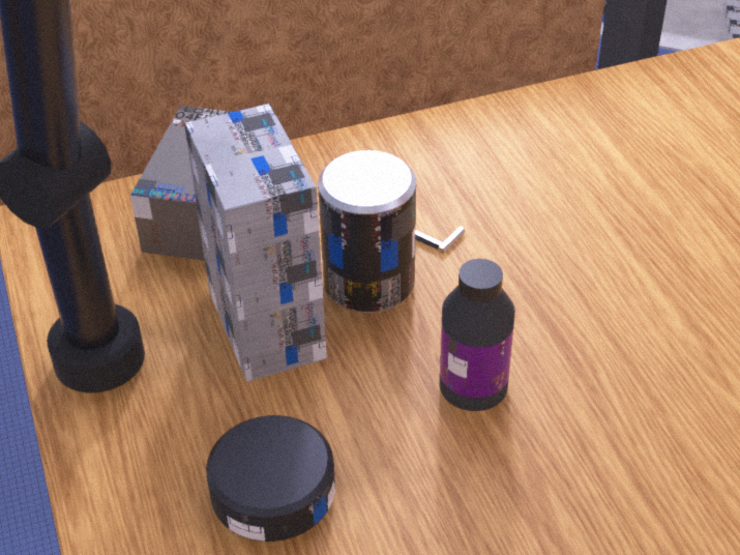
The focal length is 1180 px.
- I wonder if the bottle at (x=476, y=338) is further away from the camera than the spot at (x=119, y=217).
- no
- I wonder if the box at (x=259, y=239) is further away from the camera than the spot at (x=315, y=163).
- no
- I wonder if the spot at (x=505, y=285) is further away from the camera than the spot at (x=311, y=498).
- yes
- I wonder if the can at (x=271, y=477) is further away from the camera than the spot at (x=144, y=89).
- no
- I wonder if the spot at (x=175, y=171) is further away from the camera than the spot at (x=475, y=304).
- yes
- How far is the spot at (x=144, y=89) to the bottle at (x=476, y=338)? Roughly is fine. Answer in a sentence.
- The actual distance between the spot at (x=144, y=89) and the bottle at (x=476, y=338) is close to 68 cm.
